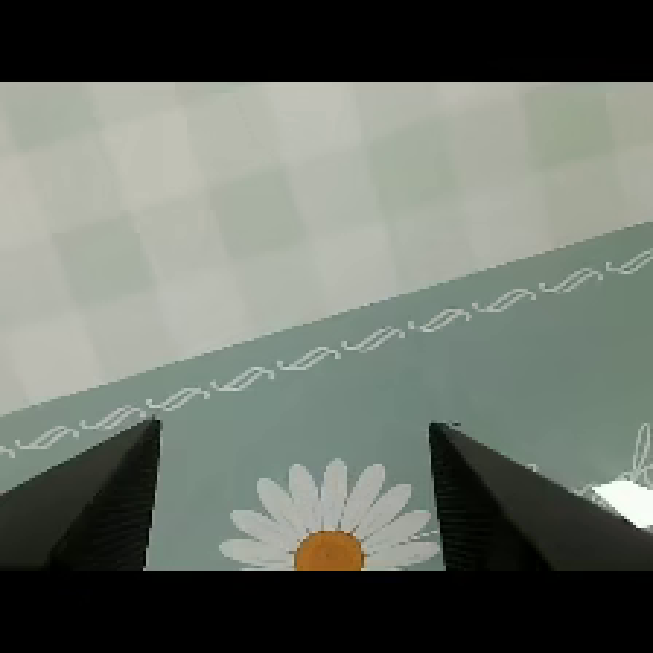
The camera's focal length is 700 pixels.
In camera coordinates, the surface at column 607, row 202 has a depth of 14 in.
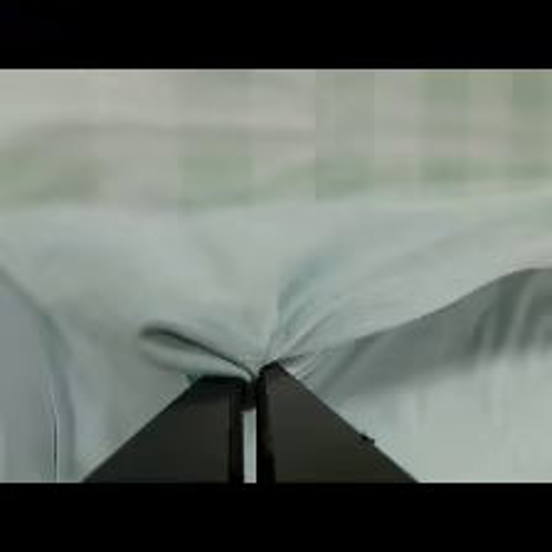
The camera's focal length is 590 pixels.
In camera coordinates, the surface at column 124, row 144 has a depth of 10 in.
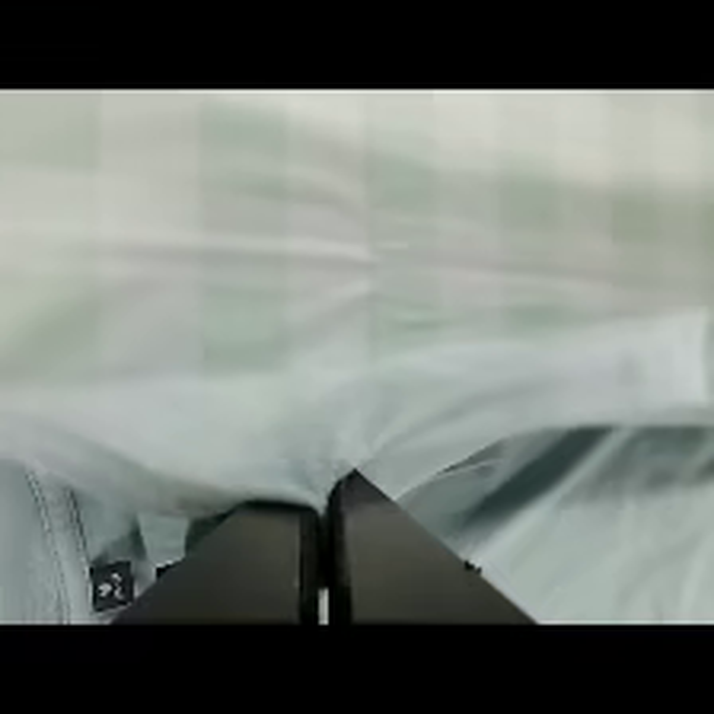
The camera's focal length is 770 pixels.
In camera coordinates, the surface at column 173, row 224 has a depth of 12 in.
